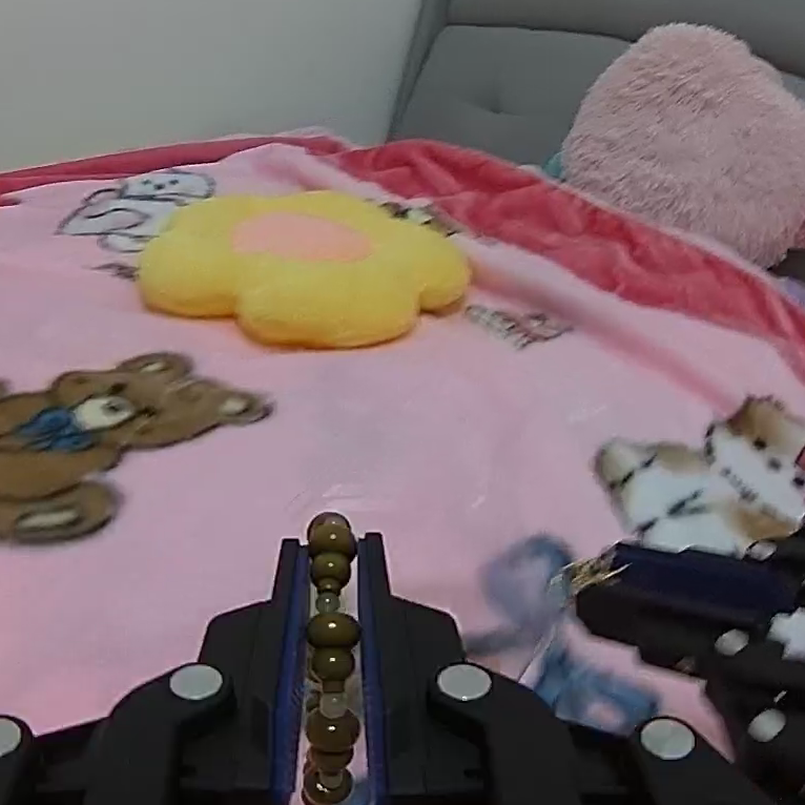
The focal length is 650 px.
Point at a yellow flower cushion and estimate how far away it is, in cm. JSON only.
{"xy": [316, 270], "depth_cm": 53.5}
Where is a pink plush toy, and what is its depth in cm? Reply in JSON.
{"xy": [690, 133], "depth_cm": 71.1}
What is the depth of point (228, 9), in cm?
111.3
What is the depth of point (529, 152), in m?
1.075
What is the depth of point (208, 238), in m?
0.593
